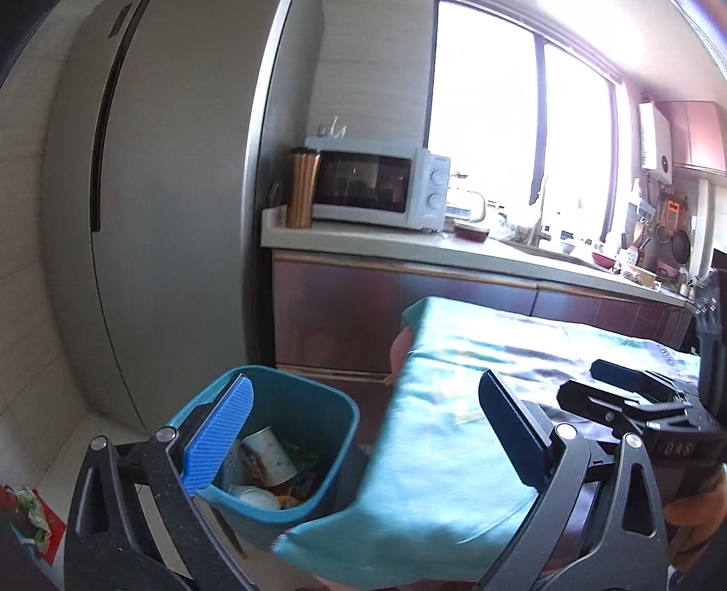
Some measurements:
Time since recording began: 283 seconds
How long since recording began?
283 seconds
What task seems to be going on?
Possibly putting trash in a bin
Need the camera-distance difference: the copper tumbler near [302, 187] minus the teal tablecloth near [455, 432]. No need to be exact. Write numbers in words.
forty-two centimetres
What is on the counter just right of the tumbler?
It is a white microwave with a dark door.
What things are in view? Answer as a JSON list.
["fridge", "microwave", "tumbler", "bin", "cups", "tablecloth", "window", "counter", "faucet", "gripper"]
